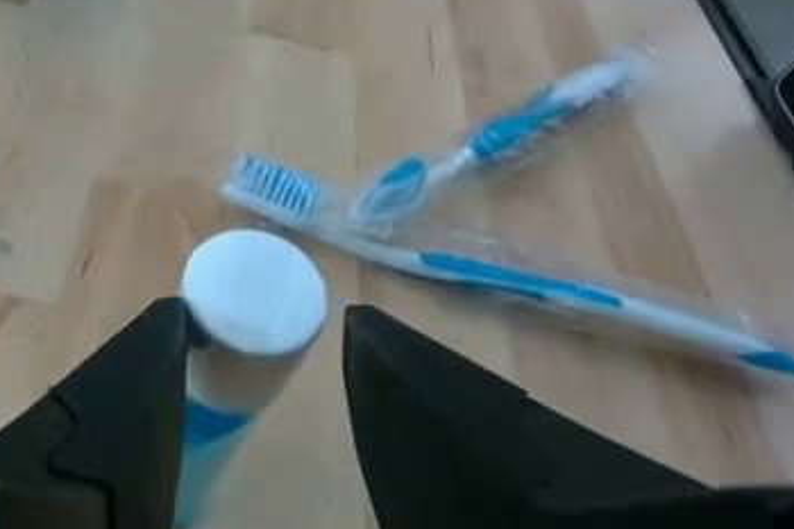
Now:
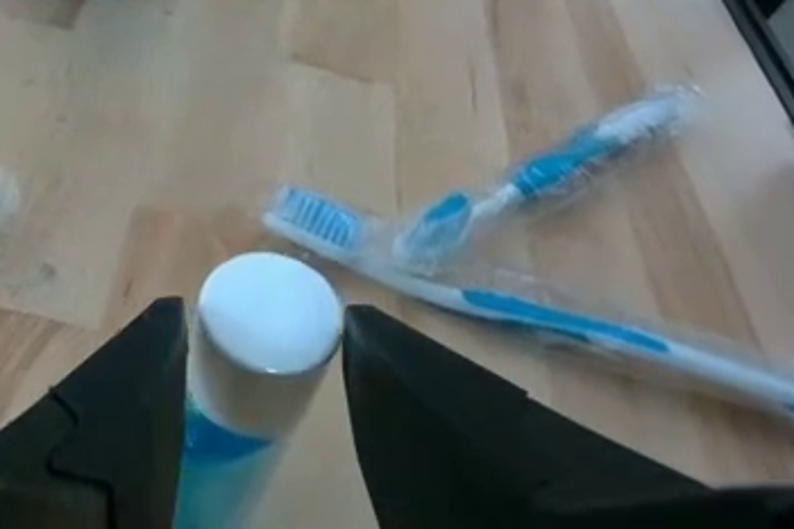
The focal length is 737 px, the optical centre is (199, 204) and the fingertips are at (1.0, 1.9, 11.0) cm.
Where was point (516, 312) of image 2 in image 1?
[473, 273]
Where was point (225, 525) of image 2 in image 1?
[197, 503]
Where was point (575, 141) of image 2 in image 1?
[531, 104]
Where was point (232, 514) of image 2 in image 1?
[204, 491]
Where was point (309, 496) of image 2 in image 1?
[275, 464]
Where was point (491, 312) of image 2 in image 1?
[449, 273]
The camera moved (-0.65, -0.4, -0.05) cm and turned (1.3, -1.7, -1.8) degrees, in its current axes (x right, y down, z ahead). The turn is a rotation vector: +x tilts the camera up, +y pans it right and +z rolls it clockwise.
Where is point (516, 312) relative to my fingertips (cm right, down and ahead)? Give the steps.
Match in image 1: (473, 273)
Lens distortion: small
Corrected for the turn = (473, 273) rotated by (-1.3, 1.7, 1.8) degrees = (496, 300)
Disparity in x = 496 - 516 = -20 px
Pixels from centre = 496 - 199 = 297 px
Depth = (focal length * move right - pixels from centre * move ahead) / disparity = (737 * (-0.65) - 297 * (-0.05)) / (-20) = (-479.05 - (-14.85)) / (-20) = -464.2 / (-20) = 23.2 cm
Right of the camera = (x - centre x) * depth / focal length = (516 - 199) * 23.2 / 737 = 10.0 cm
Down from the camera = (y - centre y) * depth / focal length = (312 - 204) * 23.2 / 737 = 3.4 cm
Offset = (right, down, depth) - fingertips = (10.0, 3.4, 23.2) - (1.0, 1.9, 11.0) = (9.0, 1.5, 12.2) cm
Would the fingertips close on that exact spot? no
